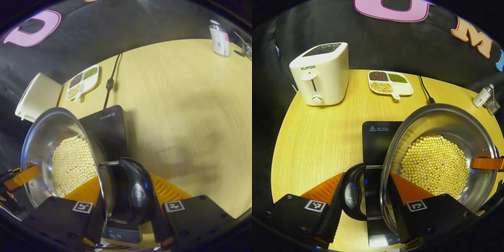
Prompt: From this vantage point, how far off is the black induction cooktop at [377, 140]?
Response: 0.217 meters.

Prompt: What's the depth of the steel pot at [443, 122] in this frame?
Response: 0.182 meters.

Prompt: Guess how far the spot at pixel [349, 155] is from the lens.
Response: 0.221 meters.

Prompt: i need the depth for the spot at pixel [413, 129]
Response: 0.171 meters.

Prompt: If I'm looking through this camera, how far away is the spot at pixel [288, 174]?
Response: 0.166 meters.

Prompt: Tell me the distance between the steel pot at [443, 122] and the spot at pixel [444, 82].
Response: 0.465 meters.

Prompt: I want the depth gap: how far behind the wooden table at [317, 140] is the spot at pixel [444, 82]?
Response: 0.262 meters.

